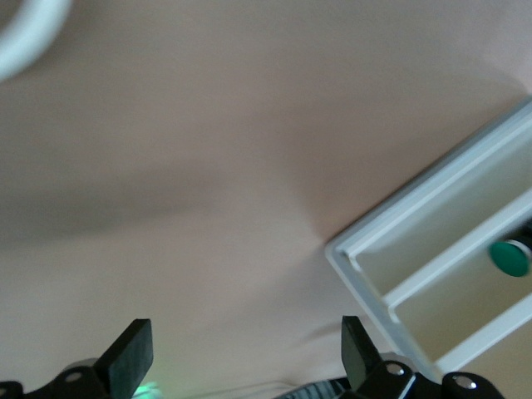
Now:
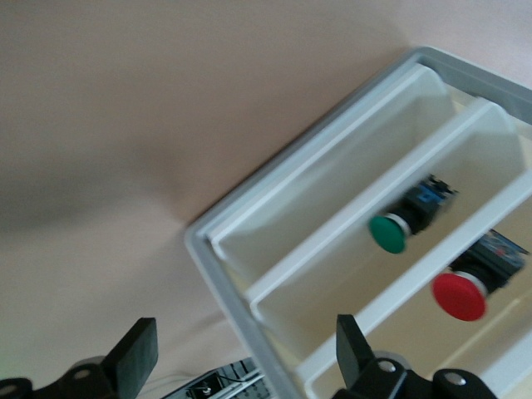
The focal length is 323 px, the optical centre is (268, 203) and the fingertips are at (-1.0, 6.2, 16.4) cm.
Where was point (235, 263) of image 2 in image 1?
[367, 275]
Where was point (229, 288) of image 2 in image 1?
[368, 293]
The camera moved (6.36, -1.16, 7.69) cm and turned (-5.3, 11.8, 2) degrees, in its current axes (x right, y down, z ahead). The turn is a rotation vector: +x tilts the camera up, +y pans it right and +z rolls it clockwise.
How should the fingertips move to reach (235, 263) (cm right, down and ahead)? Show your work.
In image 1: (367, 275)
Lens distortion: small
Corrected for the turn = (367, 275) rotated by (5.3, -11.8, -2) degrees = (298, 240)
Parallax in x = 298 − 235 = 63 px
Pixels from centre = 298 − 268 = 30 px
Depth = (focal length × move right − pixels from centre × move ahead) ÷ parallax = (323 × 6.36 − 30 × 7.69) ÷ 63 = (2054.28 − 230.7) ÷ 63 = 1823.58 ÷ 63 = 28.9 cm
Right of the camera = (x − centre x) × depth ÷ focal length = (235 − 268) × 28.9 ÷ 323 = -3.0 cm
Down from the camera = (y − centre y) × depth ÷ focal length = (263 − 203) × 28.9 ÷ 323 = 5.4 cm
From the fingertips = (right, down, depth) − fingertips = (-3.0, 5.4, 28.9) − (-1.0, 6.2, 16.4) = (-2.0, -0.8, 12.5) cm
Would the fingertips close on that exact spot? no
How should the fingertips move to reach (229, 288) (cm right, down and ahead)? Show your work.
In image 1: (368, 293)
Lens distortion: small
Corrected for the turn = (368, 293) rotated by (5.3, -11.8, -2) degrees = (300, 256)
Parallax in x = 300 − 229 = 71 px
Pixels from centre = 300 − 268 = 32 px
Depth = (focal length × move right − pixels from centre × move ahead) ÷ parallax = (323 × 6.36 − 32 × 7.69) ÷ 71 = (2054.28 − 246.08) ÷ 71 = 1808.2 ÷ 71 = 25.5 cm
Right of the camera = (x − centre x) × depth ÷ focal length = (229 − 268) × 25.5 ÷ 323 = -3.1 cm
Down from the camera = (y − centre y) × depth ÷ focal length = (288 − 203) × 25.5 ÷ 323 = 6.7 cm
From the fingertips = (right, down, depth) − fingertips = (-3.1, 6.7, 25.5) − (-1.0, 6.2, 16.4) = (-2.1, 0.5, 9.1) cm
Would the fingertips close on that exact spot? no
